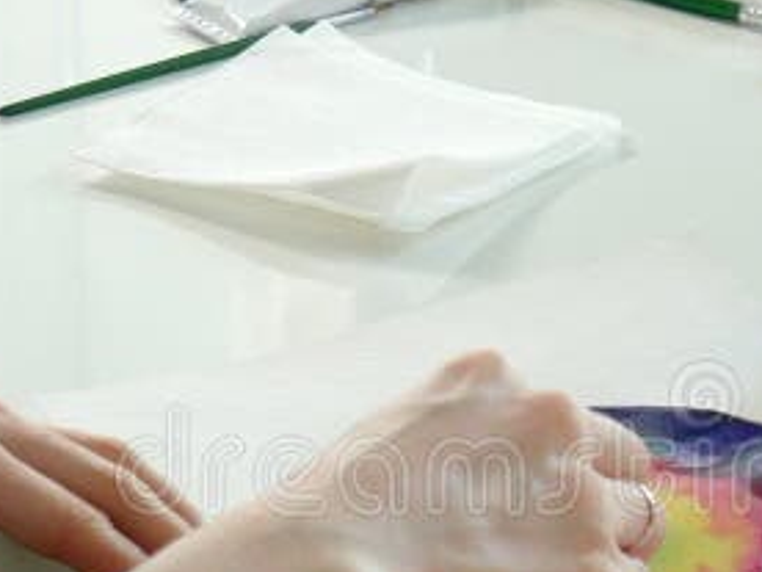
Which of the spot at (523, 26) or the spot at (316, 283) is the shorter distance from the camera?
=> the spot at (316, 283)
What's the distance between the white paper napkin @ (346, 136) and the spot at (523, 26)?
=> 12.8 centimeters
How far away from the viewer does the white paper napkin sit?
=> 115.1 centimeters
